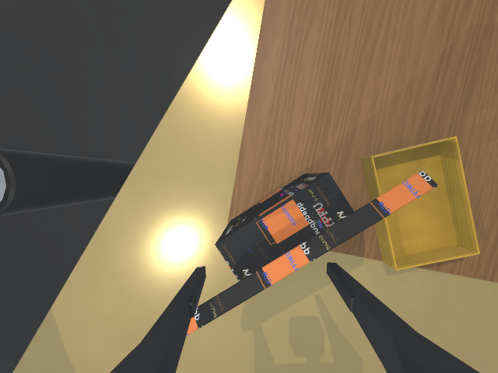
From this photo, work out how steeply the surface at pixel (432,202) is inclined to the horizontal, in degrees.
0 degrees.
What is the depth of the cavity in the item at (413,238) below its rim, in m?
0.022 metres.
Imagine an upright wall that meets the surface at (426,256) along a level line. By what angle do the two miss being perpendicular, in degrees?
90 degrees.
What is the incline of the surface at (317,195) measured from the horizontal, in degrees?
0 degrees.
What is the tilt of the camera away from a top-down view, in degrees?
4 degrees.
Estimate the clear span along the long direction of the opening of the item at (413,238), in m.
0.126 metres.
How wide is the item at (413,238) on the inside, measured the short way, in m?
0.086 metres.
